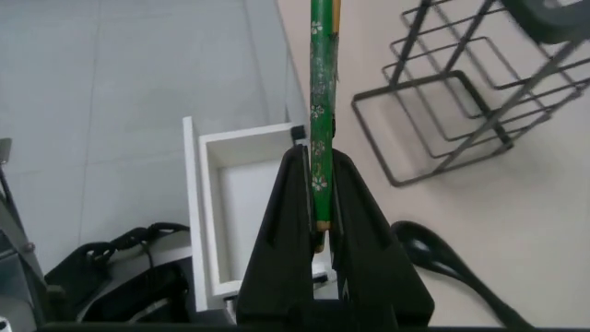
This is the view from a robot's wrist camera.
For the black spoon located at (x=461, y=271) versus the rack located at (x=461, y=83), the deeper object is the rack.
